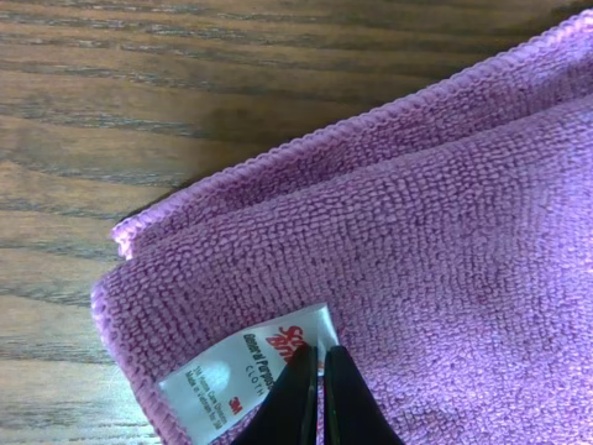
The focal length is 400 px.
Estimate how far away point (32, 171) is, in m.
0.095
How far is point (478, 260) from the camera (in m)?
0.090
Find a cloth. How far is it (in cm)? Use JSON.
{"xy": [484, 215], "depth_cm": 8.8}
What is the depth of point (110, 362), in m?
0.104
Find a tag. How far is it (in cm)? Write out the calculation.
Location: (215, 388)
Edges: (176, 415), (330, 320)
Apparent size = √((330 − 176)² + (415 − 320)²) = 181 px
Physical size ≈ 3.8 cm
Depth = focal length × physical size / apparent size = 400 × 3.8 / 181 = 8.4 cm
